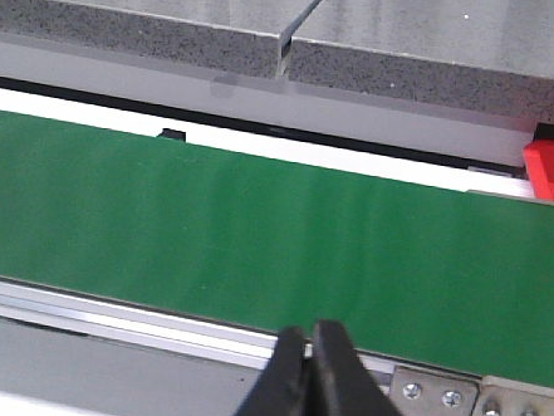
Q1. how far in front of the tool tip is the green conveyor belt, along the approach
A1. 16.6 cm.

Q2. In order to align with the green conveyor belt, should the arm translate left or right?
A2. Right.

